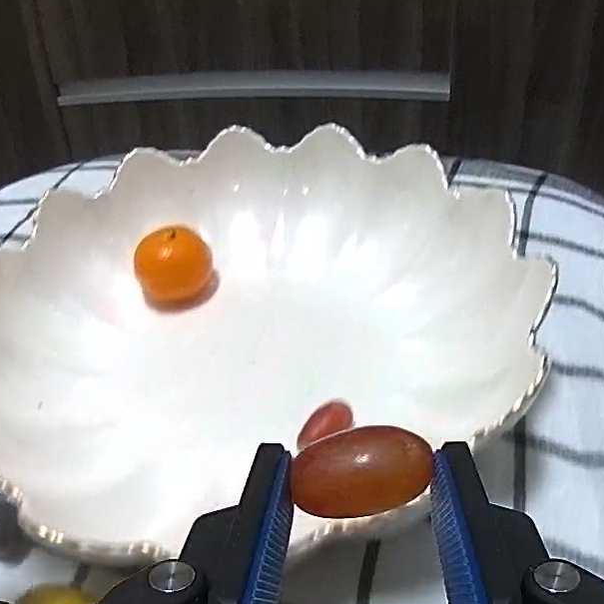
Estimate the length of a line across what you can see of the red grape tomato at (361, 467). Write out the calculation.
Actual size ≈ 1.8 cm
Endpoints: (357, 427), (367, 517)
Size in pixels = sqrt((367 - 357)^2 + (517 - 427)^2) = 91 px
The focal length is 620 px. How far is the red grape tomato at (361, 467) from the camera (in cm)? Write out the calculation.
Depth = focal length * actual size / size in pixels = 620 * 1.8 / 91 = 12.3 cm
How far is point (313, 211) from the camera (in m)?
0.371
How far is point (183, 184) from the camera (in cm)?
36.9
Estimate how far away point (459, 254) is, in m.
0.316
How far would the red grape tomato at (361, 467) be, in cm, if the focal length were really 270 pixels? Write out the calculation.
Depth = focal length * actual size / size in pixels = 270 * 1.8 / 91 = 5.3 cm
